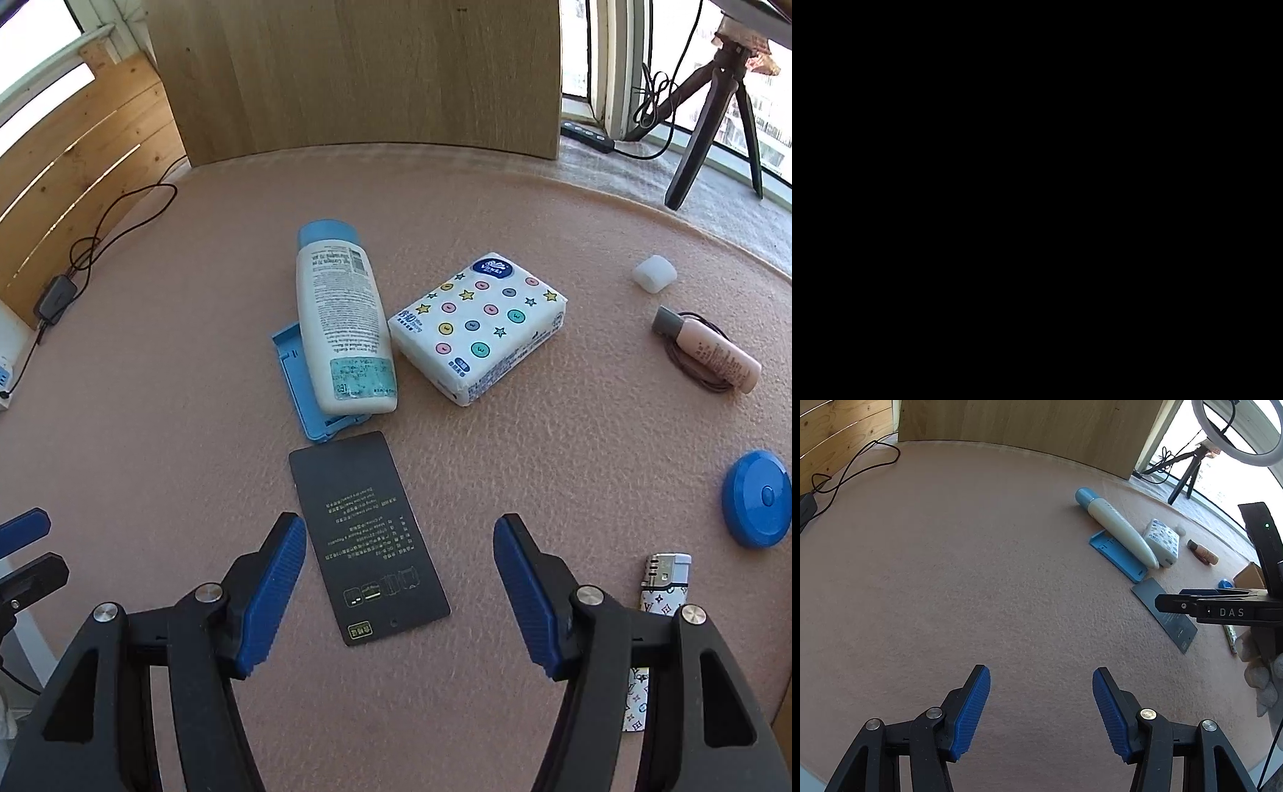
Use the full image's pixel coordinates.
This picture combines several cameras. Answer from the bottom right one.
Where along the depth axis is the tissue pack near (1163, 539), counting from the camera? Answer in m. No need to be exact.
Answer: 0.27
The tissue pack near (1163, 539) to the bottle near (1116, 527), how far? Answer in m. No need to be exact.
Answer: 0.08
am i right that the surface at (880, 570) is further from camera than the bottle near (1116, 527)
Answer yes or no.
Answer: No.
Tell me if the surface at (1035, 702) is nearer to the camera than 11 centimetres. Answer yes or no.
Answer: No.
